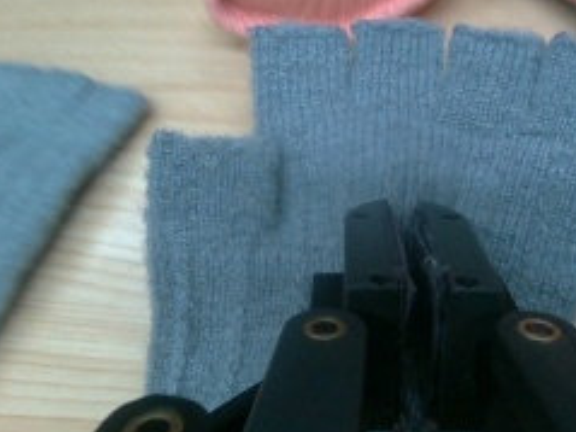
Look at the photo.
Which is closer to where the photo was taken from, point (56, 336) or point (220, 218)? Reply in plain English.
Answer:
That's point (220, 218).
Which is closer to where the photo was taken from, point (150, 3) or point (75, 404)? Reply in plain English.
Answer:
That's point (75, 404).
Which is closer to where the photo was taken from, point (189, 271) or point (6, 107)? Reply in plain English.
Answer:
That's point (189, 271).
